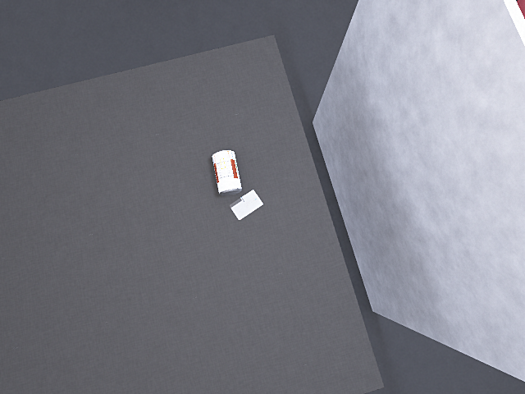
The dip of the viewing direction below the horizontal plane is 79 degrees.
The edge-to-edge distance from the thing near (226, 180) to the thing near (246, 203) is 17mm.
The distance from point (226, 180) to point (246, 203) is 101mm.
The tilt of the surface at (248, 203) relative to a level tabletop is 0 degrees.
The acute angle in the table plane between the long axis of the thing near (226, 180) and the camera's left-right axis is 78 degrees.
